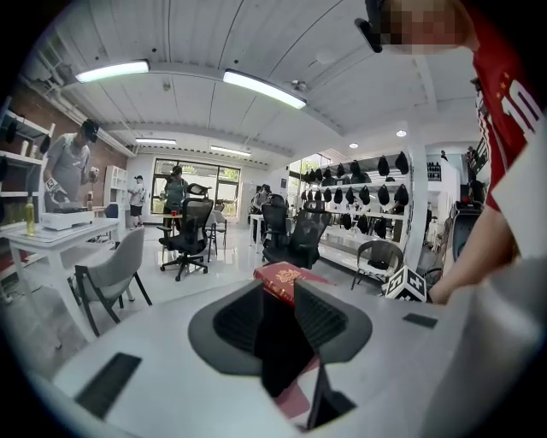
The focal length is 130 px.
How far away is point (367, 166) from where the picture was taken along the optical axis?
72.09 inches

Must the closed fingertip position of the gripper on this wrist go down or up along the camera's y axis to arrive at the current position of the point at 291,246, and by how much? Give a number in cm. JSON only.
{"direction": "down", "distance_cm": 34.9}

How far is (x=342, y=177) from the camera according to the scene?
6.961 feet

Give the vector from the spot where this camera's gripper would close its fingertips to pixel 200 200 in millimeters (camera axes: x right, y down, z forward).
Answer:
(-908, -249, 1278)

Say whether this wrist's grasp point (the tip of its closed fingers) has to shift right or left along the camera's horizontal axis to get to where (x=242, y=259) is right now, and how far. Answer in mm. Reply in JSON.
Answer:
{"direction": "left", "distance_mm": 613}

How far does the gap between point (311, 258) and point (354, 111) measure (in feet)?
8.684

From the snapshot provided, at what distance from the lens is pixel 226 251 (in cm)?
243.5

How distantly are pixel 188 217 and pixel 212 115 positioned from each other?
241.7cm

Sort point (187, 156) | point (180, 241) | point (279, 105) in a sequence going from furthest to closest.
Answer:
point (187, 156), point (279, 105), point (180, 241)

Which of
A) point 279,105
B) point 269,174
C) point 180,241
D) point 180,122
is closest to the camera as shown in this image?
point 180,241

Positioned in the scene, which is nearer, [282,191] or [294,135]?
[294,135]

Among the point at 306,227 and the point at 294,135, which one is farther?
the point at 294,135

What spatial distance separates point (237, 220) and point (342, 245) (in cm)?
371.4

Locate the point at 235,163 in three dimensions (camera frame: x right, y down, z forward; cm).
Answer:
(-153.1, -199.3, 448.5)

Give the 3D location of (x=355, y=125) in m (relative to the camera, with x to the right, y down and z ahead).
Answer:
(1.665, -1.947, 2.132)

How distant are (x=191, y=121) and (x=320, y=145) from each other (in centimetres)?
342.7

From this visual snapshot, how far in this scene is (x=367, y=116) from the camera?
1.769 meters

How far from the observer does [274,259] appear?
128.7 centimetres

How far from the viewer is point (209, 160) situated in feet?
13.527

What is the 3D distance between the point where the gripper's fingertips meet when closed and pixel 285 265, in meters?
0.478

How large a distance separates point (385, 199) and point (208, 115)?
3.594 meters

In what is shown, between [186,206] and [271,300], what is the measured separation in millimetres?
1331

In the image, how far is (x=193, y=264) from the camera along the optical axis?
170.9cm

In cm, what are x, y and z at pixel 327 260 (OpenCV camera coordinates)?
(103.4, 87.7, 242.1)

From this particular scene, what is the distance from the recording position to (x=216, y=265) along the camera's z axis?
1818mm

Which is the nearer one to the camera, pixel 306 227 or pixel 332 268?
pixel 306 227

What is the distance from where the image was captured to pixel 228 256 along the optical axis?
2.252 metres
